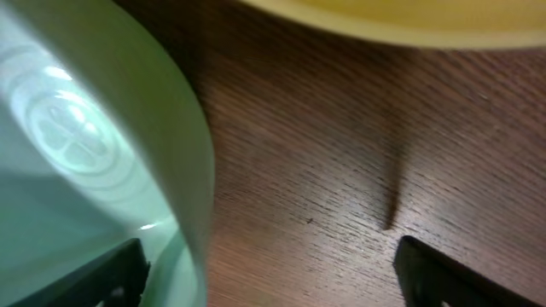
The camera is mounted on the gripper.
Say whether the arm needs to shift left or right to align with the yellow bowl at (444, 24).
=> right
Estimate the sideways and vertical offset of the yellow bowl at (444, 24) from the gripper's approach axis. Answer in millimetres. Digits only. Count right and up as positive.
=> 44, 71
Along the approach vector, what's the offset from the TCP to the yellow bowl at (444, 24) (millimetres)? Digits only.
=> 6
